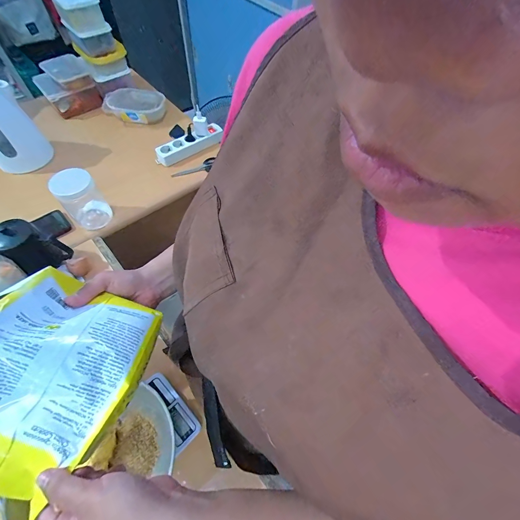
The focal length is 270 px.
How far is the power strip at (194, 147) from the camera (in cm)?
86.4
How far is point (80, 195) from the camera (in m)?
0.623
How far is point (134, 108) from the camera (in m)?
0.920
